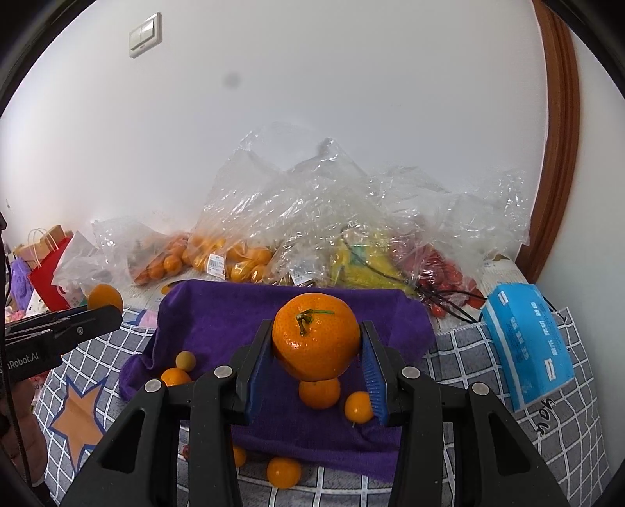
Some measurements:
i need the depth for the purple cloth seen at x=219, y=312
Give it in centimeters. Round it. Digits only. Answer: 33
Say the depth of pixel x=431, y=346. Give it in centimeters. Round it. Digits only. Answer: 26
Give the range difference of pixel x=231, y=312 relative to the stemmed mandarin seen at x=315, y=336. Give it in centimeters. Round it. Digits only. Answer: 24
What depth does the camera see pixel x=291, y=73 at, in centimeters? Round it. Digits only. Answer: 28
If you stretched a string from the purple cloth seen at x=219, y=312 straight to pixel x=429, y=254, how long would it be, in centimeters? Round it. Digits only. Answer: 32
What's the z-distance of pixel x=193, y=259 from the camera, in centimeters? Round it. Digits only. Answer: 42
Camera-to-pixel x=429, y=254 range, in centimeters? Round it. Digits only. Answer: 33
What's the z-distance of pixel x=484, y=233 from the camera, in centimeters? Round it. Digits only. Answer: 32
